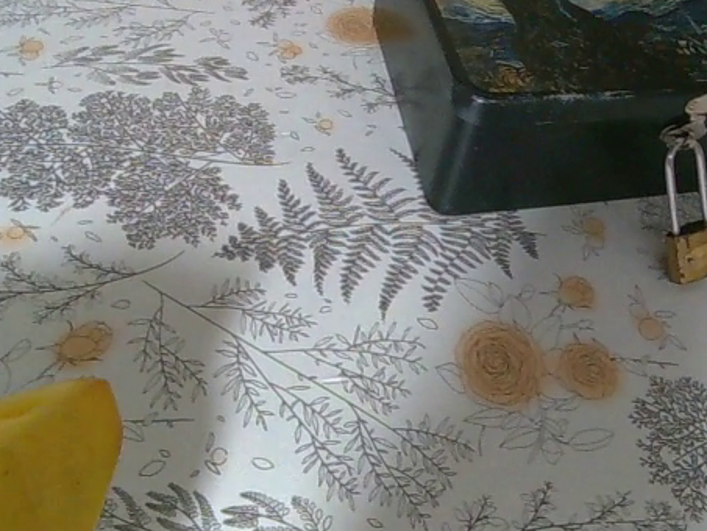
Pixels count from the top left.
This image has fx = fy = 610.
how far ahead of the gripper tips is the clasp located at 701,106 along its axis 20cm or so.
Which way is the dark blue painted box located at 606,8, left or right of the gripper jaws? It's right for the dark blue painted box located at 606,8.
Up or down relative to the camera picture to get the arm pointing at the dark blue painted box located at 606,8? Needs to go up.
